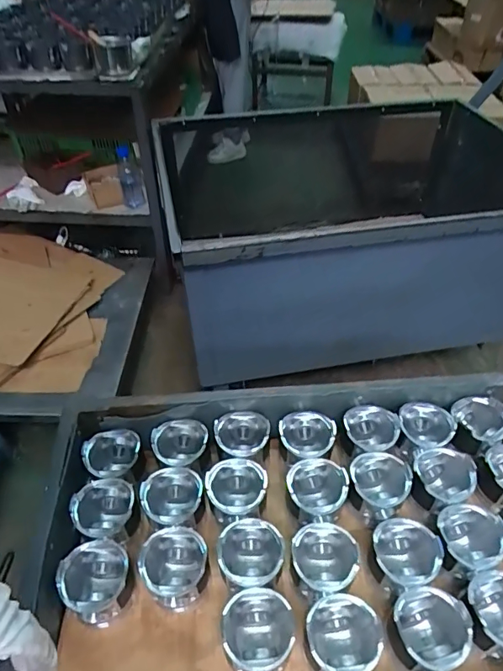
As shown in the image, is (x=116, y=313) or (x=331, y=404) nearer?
(x=331, y=404)

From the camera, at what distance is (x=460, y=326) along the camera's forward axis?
1458 mm

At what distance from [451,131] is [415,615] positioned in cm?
176.3

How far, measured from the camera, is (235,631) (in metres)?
0.59

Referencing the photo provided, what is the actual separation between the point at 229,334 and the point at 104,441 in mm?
569

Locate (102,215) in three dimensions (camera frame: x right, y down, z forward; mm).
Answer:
(-505, -405, 1600)

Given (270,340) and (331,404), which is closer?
(331,404)

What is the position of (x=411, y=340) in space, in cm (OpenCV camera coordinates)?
(49.3, 1.4, 145.6)

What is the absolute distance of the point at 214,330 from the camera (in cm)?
122.5

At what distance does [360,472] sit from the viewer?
2.268 ft

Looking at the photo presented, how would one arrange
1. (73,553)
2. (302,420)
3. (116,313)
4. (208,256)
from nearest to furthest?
(73,553) < (302,420) < (208,256) < (116,313)

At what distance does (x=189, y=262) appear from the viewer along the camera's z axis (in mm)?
1041

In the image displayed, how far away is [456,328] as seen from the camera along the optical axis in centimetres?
146.4

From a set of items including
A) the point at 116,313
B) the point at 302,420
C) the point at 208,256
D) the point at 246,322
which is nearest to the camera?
the point at 302,420

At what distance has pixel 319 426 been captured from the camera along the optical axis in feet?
2.46

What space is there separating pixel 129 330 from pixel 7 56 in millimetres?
816

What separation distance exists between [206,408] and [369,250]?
0.61m

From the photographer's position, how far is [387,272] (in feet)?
3.89

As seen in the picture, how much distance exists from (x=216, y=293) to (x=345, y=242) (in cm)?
32.4

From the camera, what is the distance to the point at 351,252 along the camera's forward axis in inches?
43.96

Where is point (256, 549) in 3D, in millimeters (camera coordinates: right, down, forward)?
(6, 286, 633)

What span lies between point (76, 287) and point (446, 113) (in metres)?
1.48

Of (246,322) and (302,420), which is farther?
(246,322)
